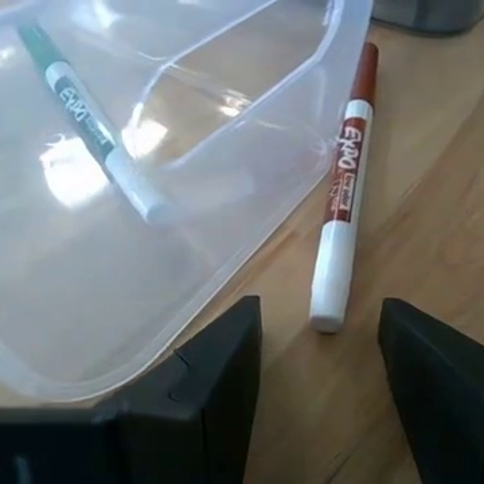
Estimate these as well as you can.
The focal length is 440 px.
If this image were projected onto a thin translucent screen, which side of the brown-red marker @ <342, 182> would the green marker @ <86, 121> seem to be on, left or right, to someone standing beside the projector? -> left
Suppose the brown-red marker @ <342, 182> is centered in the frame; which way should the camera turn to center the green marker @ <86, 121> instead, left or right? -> left
